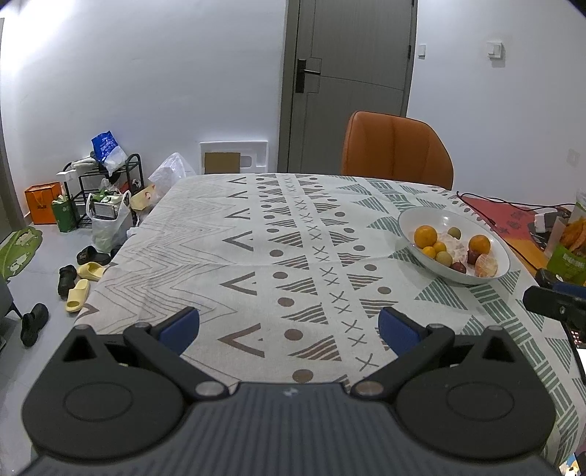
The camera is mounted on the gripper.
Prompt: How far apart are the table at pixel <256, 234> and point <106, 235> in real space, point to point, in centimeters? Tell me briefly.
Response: Between the table at pixel <256, 234> and point <106, 235>, the distance is 153.6 cm.

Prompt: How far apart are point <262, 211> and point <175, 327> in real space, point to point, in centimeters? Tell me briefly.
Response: Between point <262, 211> and point <175, 327>, the distance is 37.9 cm.

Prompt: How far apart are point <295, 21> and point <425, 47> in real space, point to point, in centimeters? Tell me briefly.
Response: Between point <295, 21> and point <425, 47>, the distance is 86.3 cm.

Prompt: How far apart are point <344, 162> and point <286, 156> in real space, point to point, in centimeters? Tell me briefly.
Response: Between point <344, 162> and point <286, 156>, the distance is 107.4 cm.

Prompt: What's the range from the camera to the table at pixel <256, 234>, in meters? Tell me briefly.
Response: Relative to the camera, the table at pixel <256, 234> sits at a depth of 0.403 m.

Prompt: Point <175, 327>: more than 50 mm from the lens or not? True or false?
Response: true

